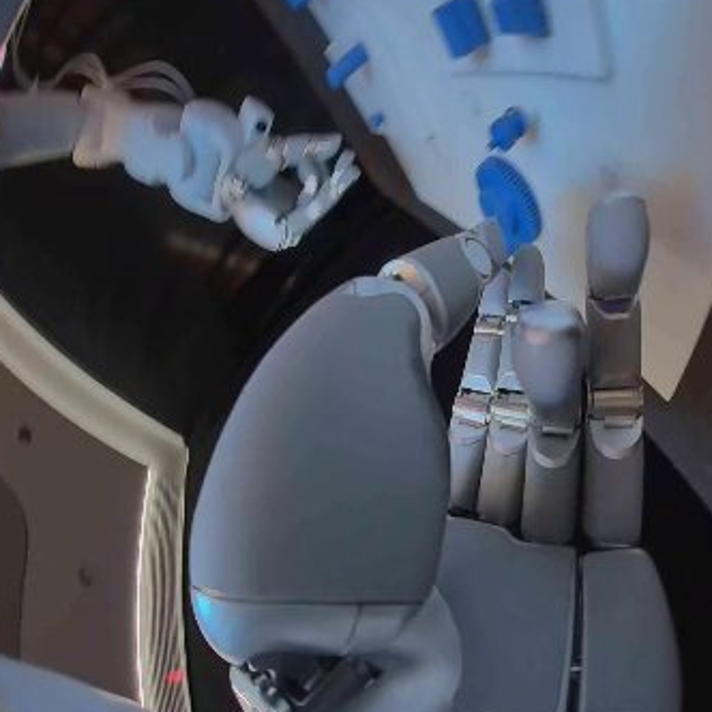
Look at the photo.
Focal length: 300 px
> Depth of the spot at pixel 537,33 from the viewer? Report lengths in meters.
0.067 meters
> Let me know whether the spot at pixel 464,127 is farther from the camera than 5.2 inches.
yes
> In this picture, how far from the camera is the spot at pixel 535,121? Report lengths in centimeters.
11.3 centimeters
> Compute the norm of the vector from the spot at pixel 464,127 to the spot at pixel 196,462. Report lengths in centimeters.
163.5 centimeters
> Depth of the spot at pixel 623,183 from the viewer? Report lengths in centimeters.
8.5 centimeters
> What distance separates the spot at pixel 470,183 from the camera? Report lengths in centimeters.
23.1 centimeters
